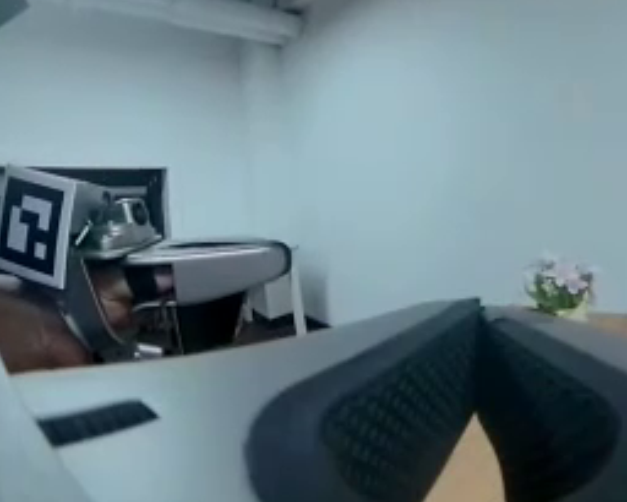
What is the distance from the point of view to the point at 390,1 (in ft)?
5.937

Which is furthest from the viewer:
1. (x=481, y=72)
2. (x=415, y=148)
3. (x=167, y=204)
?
(x=167, y=204)

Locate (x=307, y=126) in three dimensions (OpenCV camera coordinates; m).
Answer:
(-0.079, -0.901, 2.758)

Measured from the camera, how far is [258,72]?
3.001 meters

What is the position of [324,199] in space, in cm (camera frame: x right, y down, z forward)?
(7.0, -35.3, 270.7)

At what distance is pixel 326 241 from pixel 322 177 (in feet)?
1.474

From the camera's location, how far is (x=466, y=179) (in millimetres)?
1649

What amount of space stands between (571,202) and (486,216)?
433 millimetres

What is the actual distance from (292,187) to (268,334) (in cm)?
115.8

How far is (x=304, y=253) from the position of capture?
3077mm

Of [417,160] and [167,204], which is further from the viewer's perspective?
[167,204]

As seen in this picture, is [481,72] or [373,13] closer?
[481,72]

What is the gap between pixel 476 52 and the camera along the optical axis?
1.415 meters

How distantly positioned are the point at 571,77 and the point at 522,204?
23.44 inches

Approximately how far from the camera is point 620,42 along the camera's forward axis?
863 mm

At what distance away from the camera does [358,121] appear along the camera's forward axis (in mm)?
2242

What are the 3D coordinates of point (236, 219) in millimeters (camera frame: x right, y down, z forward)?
(-659, -255, 3428)

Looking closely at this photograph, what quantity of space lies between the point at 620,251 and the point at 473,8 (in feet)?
4.239

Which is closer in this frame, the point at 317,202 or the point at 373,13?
the point at 373,13

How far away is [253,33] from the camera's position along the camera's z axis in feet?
8.674

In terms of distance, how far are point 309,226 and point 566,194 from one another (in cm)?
198.0

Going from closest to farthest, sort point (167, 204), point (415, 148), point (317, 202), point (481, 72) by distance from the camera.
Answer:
point (481, 72)
point (415, 148)
point (317, 202)
point (167, 204)

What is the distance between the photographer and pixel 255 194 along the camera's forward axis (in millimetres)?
3255
